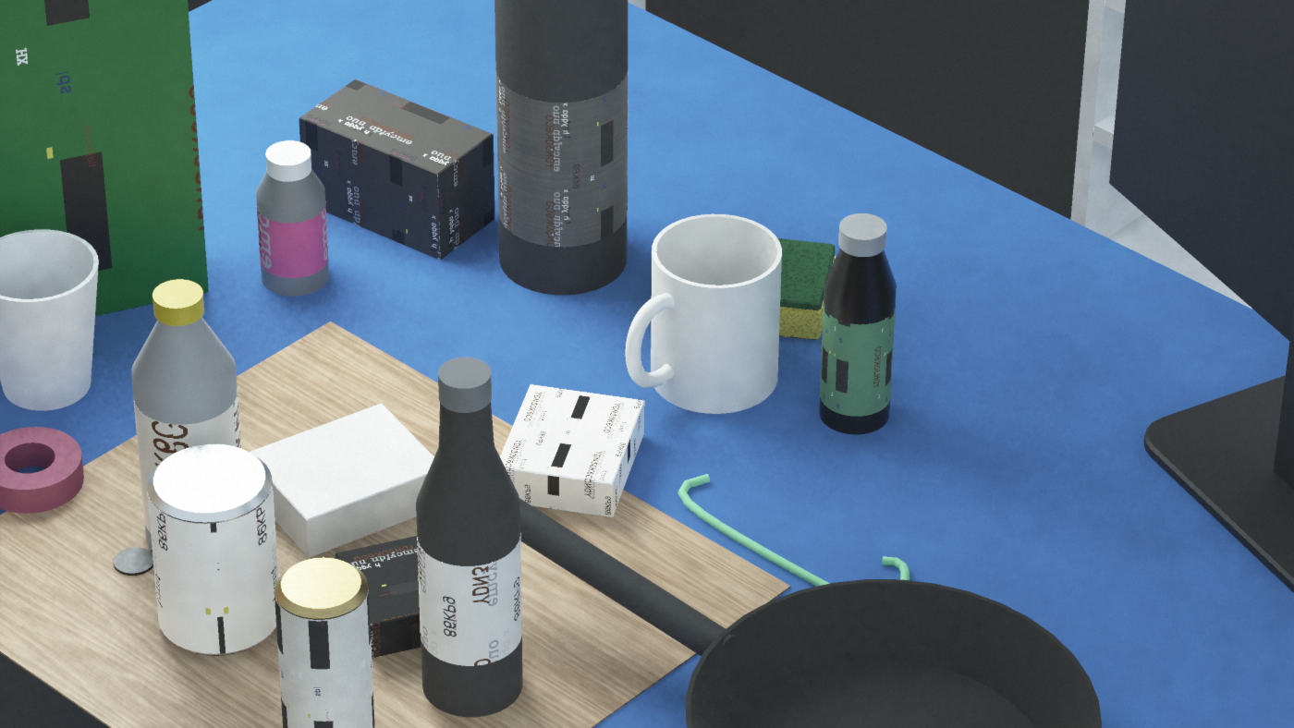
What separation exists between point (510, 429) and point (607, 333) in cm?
12.5

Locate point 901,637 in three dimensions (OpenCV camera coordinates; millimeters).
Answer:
(153, 164, 2374)

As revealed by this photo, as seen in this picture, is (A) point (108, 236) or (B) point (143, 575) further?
(A) point (108, 236)

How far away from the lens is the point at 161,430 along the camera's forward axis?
94.03 inches

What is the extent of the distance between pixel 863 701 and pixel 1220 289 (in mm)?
1528

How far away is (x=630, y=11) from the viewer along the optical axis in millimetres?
2987

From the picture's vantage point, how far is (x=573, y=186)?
8.646 feet

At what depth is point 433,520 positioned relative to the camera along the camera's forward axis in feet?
7.41

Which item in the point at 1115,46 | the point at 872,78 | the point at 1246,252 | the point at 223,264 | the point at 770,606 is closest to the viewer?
the point at 770,606

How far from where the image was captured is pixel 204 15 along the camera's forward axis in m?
2.98

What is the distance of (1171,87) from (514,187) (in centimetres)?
44.4

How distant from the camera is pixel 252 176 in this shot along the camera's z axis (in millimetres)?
2802

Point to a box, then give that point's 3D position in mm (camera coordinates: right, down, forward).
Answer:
(346, 479), at (-188, 72, 2469)

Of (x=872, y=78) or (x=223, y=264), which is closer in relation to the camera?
(x=223, y=264)

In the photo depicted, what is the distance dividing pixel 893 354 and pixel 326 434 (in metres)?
0.39

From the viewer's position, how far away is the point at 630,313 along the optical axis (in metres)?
2.67

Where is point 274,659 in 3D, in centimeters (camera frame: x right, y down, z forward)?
(-22.4, 17.8, 237.7)

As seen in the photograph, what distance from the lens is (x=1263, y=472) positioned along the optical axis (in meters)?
2.52
